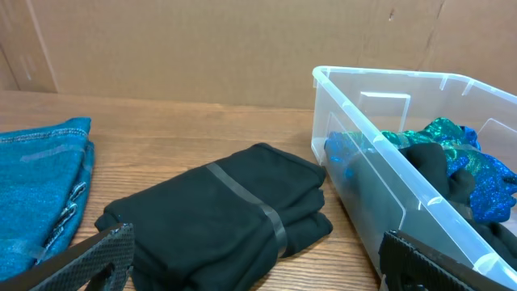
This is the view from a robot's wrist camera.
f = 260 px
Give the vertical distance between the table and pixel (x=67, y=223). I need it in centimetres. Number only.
1.9

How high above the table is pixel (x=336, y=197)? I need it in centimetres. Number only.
0.0

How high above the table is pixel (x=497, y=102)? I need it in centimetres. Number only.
12.2

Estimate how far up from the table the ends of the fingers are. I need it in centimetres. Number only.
16.6

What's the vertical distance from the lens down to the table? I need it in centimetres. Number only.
24.5

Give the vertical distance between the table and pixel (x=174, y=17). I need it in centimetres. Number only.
17.7

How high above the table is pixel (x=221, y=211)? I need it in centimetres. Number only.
4.3

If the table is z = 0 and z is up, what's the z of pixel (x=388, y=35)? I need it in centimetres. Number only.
17.2

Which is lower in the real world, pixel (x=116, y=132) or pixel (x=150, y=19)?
pixel (x=116, y=132)

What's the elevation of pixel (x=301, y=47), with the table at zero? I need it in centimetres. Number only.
13.5

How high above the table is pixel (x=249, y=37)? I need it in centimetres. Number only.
14.8

